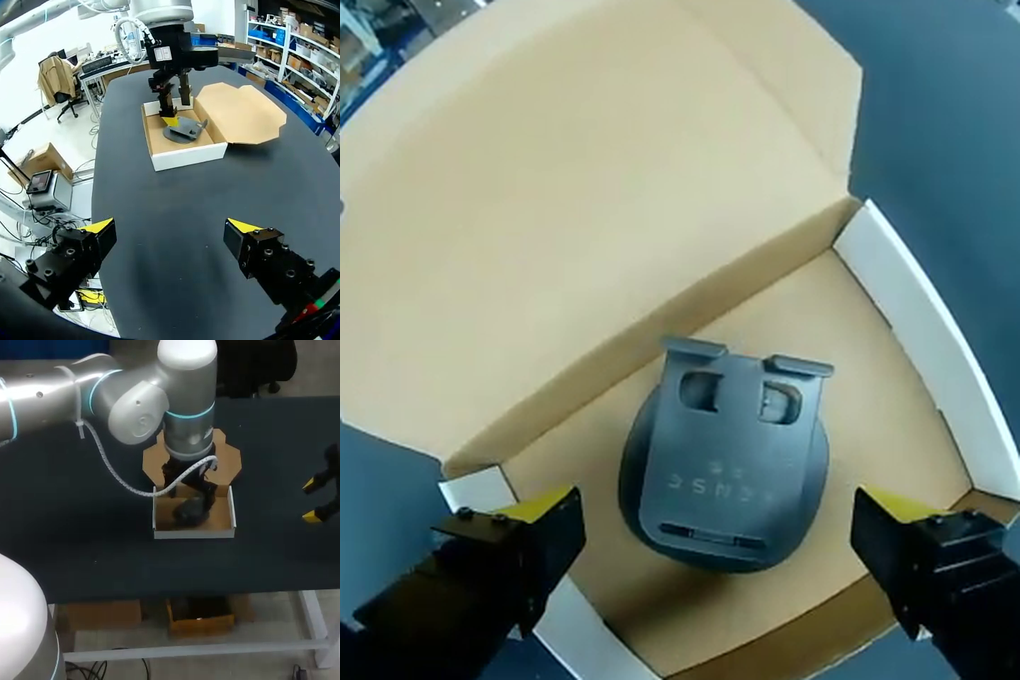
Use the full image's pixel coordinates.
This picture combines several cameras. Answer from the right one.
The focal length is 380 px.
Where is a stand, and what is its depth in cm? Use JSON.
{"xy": [721, 479], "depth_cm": 14.0}
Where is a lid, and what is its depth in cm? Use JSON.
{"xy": [558, 189], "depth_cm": 12.0}
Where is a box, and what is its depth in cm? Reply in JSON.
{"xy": [933, 361], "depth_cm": 14.6}
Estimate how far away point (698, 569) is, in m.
0.155
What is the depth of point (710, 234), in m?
0.128
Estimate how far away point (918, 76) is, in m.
0.178
